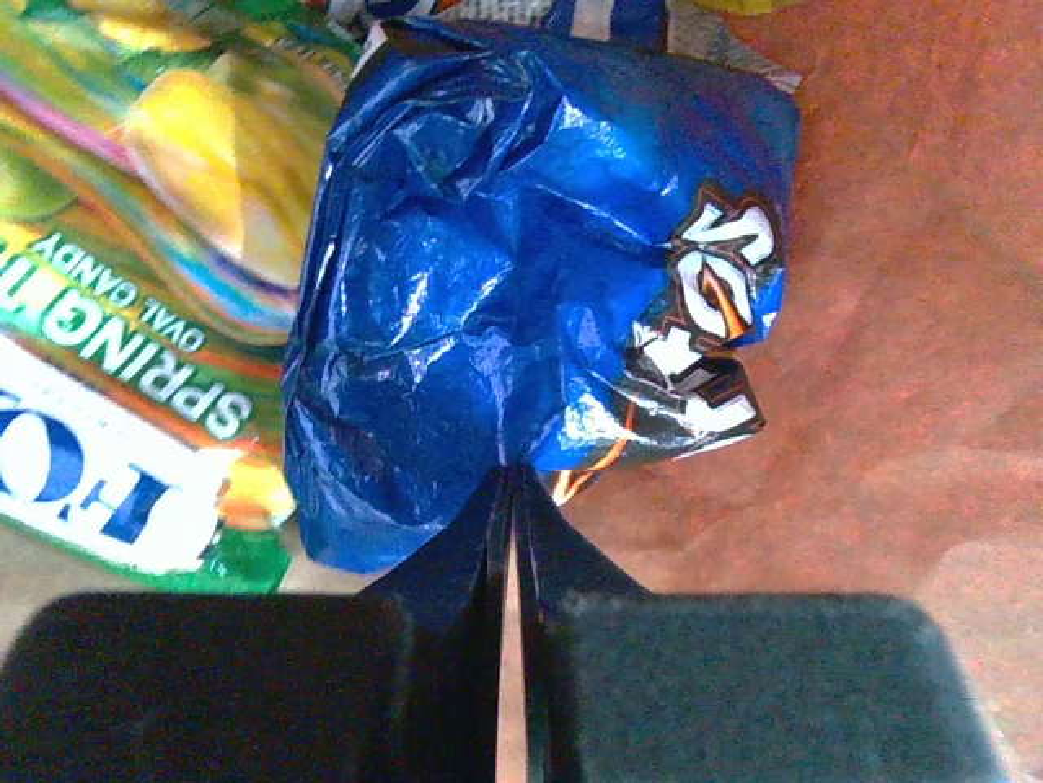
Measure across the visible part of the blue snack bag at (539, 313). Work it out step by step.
Real size ≈ 10.1 cm
Edges: (302, 280), (746, 342)
Size in the image = √((746 - 302)² + (342 - 280)²) = 448 px
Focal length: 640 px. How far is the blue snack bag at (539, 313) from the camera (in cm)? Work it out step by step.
Distance from the camera = focal length × real size / size in the image = 640 × 10.1 / 448 = 14.4 cm
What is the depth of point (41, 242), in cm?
12.7
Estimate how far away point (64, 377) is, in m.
0.127
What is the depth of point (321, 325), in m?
0.136
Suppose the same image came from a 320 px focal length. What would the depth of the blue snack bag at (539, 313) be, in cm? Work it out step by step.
Distance from the camera = focal length × real size / size in the image = 320 × 10.1 / 448 = 7.2 cm
